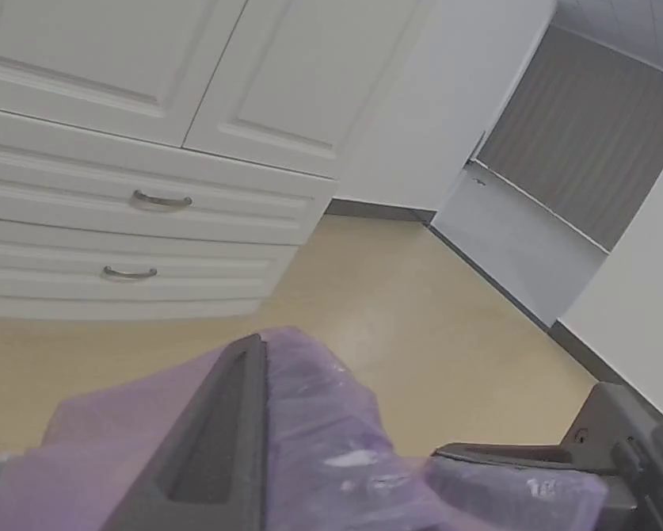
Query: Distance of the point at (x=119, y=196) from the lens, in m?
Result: 0.616 meters
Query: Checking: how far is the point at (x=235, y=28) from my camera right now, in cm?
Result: 53.0 centimeters
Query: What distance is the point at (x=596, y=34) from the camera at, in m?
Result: 5.147 meters
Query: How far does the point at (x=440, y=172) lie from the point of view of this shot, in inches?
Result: 92.8 inches
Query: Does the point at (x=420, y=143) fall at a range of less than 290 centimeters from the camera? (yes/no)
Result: yes
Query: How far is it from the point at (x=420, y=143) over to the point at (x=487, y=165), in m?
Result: 5.177 meters
